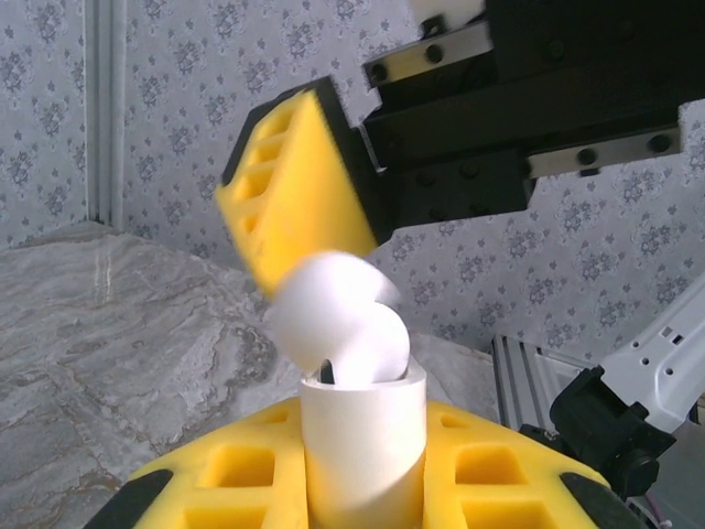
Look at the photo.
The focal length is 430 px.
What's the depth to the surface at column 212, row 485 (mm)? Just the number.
66

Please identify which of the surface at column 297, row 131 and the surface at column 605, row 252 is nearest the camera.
surface at column 297, row 131

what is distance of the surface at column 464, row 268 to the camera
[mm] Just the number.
710

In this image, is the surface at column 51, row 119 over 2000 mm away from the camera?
no

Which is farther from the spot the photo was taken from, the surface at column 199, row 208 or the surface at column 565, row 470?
surface at column 199, row 208

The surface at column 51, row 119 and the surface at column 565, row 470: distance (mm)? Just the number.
792

